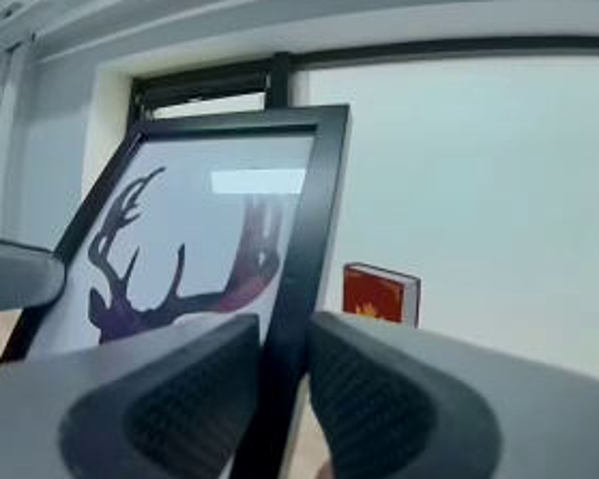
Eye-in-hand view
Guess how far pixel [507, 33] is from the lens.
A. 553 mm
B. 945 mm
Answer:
B
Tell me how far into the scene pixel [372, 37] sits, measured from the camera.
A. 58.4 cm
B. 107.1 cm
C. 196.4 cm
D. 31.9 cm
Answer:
B
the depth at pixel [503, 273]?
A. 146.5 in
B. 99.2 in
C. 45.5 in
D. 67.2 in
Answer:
C
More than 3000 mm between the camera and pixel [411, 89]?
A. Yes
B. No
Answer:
B
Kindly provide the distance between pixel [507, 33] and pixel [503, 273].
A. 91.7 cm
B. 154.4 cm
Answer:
A
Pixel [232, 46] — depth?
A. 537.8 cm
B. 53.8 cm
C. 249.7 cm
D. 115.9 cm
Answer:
D
